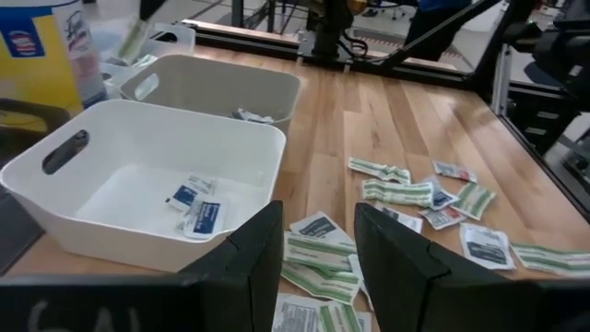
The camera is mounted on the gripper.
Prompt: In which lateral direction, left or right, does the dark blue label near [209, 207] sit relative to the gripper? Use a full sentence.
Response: Measured against the claw, the dark blue label near [209, 207] lies left.

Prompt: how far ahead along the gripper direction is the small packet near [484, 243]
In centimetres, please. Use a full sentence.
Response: To be level with the small packet near [484, 243], the gripper must still advance 17.8 cm.

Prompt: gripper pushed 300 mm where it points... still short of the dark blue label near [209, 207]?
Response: No.

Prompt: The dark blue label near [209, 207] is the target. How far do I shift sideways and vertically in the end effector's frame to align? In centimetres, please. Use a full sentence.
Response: The in-plane displacement from the gripper axis to the dark blue label near [209, 207] amounts to 9.8 cm left and 8.4 cm down.

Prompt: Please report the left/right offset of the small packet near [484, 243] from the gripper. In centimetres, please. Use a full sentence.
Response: Taken left-right from the claw, the small packet near [484, 243] is located 19.2 cm right.

